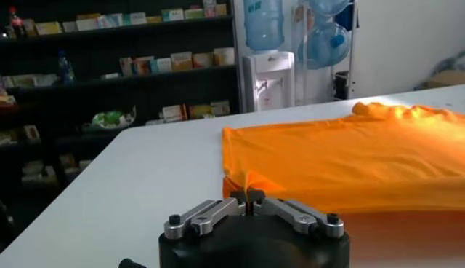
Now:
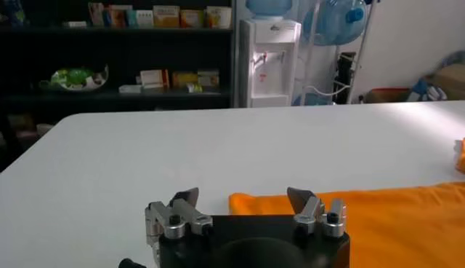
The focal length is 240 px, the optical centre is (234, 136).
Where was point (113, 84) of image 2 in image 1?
[140, 121]
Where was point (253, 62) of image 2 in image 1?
[256, 89]
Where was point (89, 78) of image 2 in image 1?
[122, 117]
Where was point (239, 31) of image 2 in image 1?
[242, 66]
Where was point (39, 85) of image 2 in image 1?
[82, 127]
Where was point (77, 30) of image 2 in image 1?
[111, 81]
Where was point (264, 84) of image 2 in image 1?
[268, 106]
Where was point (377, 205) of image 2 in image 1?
[322, 149]
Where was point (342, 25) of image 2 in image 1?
[328, 50]
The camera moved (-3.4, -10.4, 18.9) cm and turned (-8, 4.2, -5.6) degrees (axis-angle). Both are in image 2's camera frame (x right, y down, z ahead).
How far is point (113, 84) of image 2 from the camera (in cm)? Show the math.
In image 1: (140, 121)
Lens distortion: small
With the camera's turn undone = (140, 121) rotated by (8, -4.2, 5.6) degrees = (120, 75)
Shift in y = 75 − 84 = -9 px, too small to triangulate
Depth ≈ 161.7 cm
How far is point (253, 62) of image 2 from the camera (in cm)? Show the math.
In image 1: (256, 89)
Lens distortion: small
With the camera's turn undone = (256, 89) rotated by (8, -4.2, 5.6) degrees = (245, 55)
Shift in x = 245 − 253 = -8 px, too small to triangulate
Depth ≈ 137.8 cm
